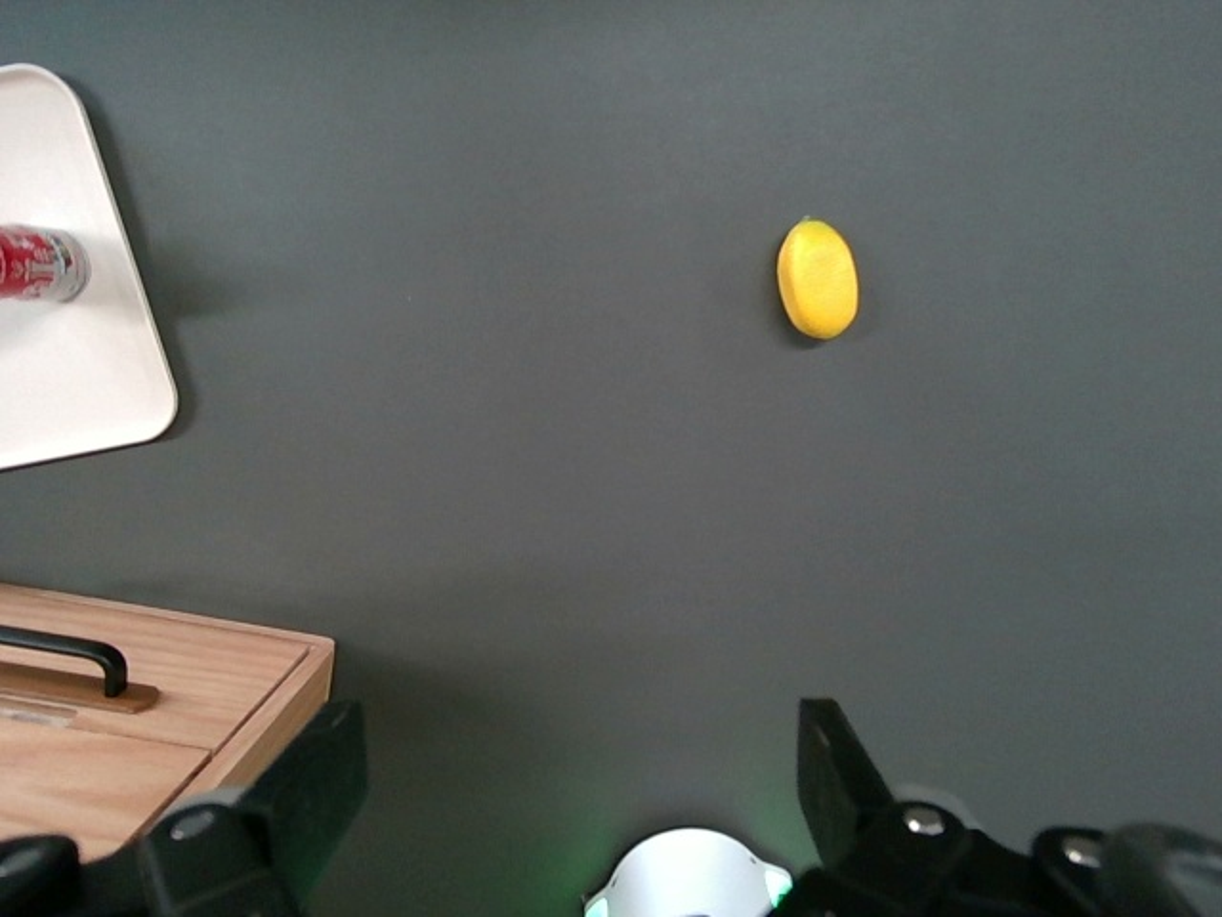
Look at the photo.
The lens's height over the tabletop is 55.8cm.
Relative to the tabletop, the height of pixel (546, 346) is 0.0cm.
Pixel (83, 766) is 18.1cm above the tabletop.
